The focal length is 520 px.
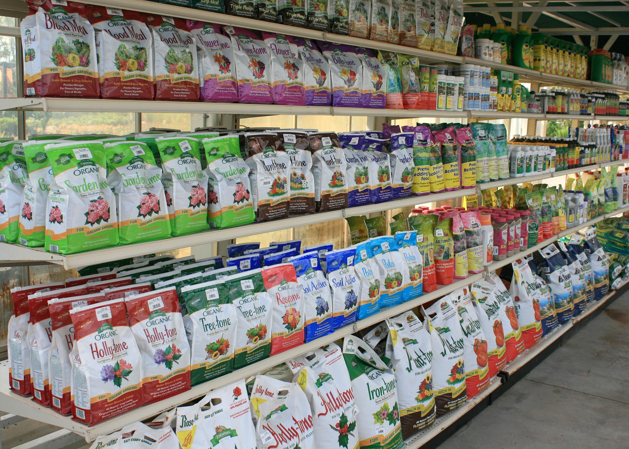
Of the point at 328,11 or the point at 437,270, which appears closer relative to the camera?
the point at 328,11

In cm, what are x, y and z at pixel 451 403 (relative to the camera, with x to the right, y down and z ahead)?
(81, 106, 308)

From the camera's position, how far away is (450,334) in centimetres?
313

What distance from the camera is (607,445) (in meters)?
3.16

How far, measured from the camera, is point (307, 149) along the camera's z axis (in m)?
2.43

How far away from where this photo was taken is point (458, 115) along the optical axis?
3426 mm

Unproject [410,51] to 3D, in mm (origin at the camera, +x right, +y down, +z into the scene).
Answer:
(557, -999, 3004)

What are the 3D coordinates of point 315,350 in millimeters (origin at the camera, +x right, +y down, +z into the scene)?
(6, 601, 2480)

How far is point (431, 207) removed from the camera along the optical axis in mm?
7258

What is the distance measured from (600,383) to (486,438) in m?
1.39

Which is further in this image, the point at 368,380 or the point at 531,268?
the point at 531,268

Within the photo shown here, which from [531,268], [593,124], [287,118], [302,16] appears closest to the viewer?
[302,16]

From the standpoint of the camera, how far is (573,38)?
8.80m

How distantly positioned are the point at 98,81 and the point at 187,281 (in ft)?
2.61

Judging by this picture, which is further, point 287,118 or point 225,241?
point 287,118

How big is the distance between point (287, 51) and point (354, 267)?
1090 mm

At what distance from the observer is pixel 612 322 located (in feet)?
17.4

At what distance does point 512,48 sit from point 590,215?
7.45ft

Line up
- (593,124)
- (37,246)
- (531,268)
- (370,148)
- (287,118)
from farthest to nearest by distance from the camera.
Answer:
(593,124) → (287,118) → (531,268) → (370,148) → (37,246)

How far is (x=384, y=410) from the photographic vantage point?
2.58 metres

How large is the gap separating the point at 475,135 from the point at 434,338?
5.01 feet

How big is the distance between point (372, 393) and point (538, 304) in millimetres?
2147

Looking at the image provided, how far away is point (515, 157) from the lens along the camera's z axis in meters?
3.99
